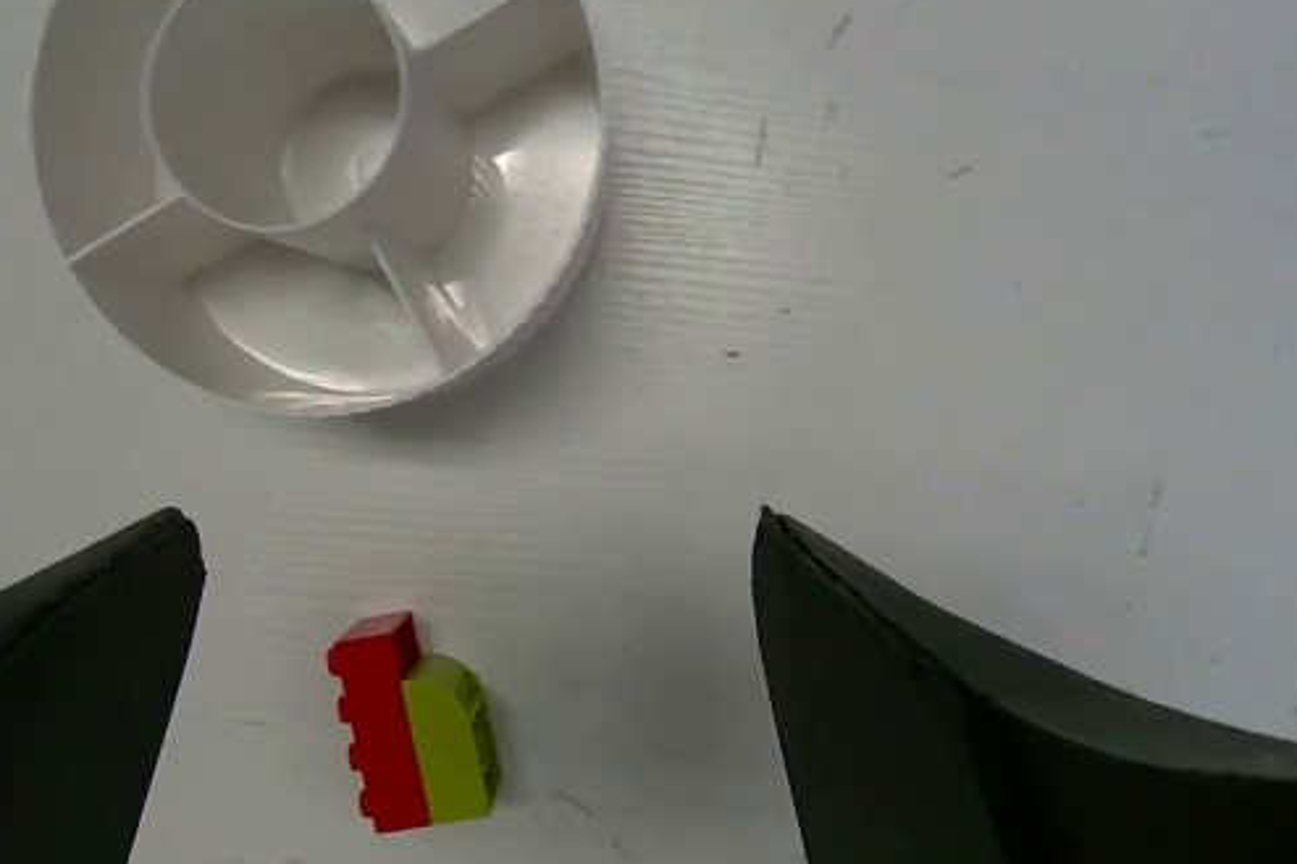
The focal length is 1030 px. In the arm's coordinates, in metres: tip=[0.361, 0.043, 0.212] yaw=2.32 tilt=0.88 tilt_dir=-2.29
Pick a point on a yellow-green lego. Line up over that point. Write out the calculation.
Yellow-green lego: at (450, 723)
Going straight down, the gripper lands at: (567, 465)
Error right in the image ≈ -0.035 m
Error up in the image ≈ -0.081 m
Image right, in the arm's axes = (cos(yaw), sin(yaw)) = (cos(2.32), sin(2.32)) = (-0.681, 0.732)
Image up, in the arm's axes = (-sin(yaw), cos(yaw)) = (-0.732, -0.681)
Move = error right × image right + error up × image up = -0.035 × (-0.681, 0.732) + (-0.081) × (-0.732, -0.681) = (0.083, 0.030) m
Goal = tip + move = (0.361, 0.043) + (0.083, 0.030) = (0.444, 0.073) m
Distance to move = √(0.083² + 0.030²) = 0.088 m
Lined up to begin with (within 0.02 m)? 0.088 ≥ 0.02, so no
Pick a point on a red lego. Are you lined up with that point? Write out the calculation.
Red lego: at (374, 655)
Going straight down, the gripper lands at: (567, 465)
Error right in the image ≈ -0.059 m
Error up in the image ≈ -0.060 m
Image right, in the arm's axes = (cos(yaw), sin(yaw)) = (cos(2.32), sin(2.32)) = (-0.681, 0.732)
Image up, in the arm's axes = (-sin(yaw), cos(yaw)) = (-0.732, -0.681)
Move = error right × image right + error up × image up = -0.059 × (-0.681, 0.732) + (-0.060) × (-0.732, -0.681) = (0.084, -0.002) m
Goal = tip + move = (0.361, 0.043) + (0.084, -0.002) = (0.445, 0.041) m
Distance to move = √(0.084² + (-0.002)²) = 0.084 m
Lined up (within 0.02 m)? 0.084 ≥ 0.02, so no
